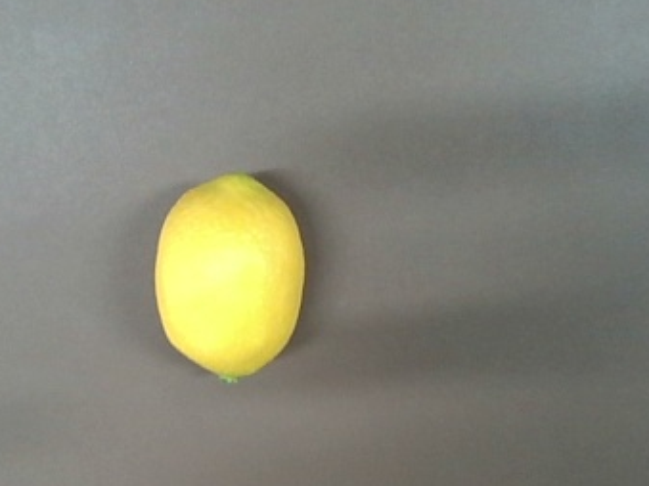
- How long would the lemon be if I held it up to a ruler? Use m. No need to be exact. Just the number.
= 0.09
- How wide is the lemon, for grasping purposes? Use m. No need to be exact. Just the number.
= 0.06
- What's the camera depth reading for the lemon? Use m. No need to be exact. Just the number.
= 0.29
